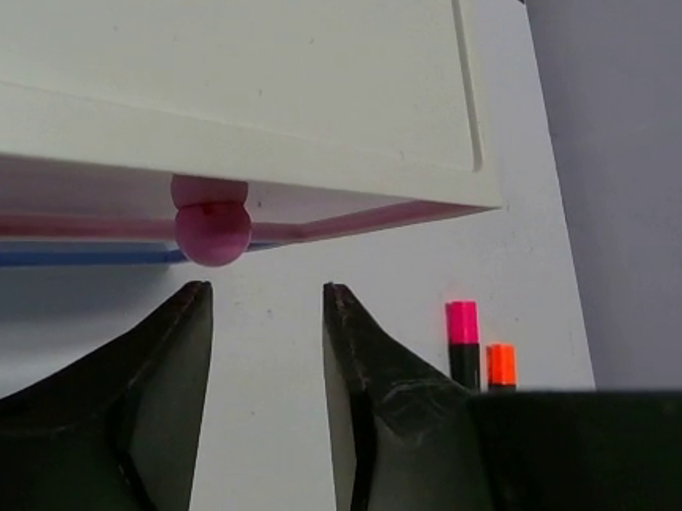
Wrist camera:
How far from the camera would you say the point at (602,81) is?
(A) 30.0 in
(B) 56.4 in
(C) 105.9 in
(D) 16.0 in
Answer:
A
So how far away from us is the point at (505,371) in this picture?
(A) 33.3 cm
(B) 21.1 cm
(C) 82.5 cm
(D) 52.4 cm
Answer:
D
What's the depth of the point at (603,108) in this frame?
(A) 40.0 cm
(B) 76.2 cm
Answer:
B
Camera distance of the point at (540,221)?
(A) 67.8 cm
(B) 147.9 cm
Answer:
A
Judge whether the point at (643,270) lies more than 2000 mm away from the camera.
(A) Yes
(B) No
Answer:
B
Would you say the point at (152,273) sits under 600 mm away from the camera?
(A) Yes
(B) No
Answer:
A
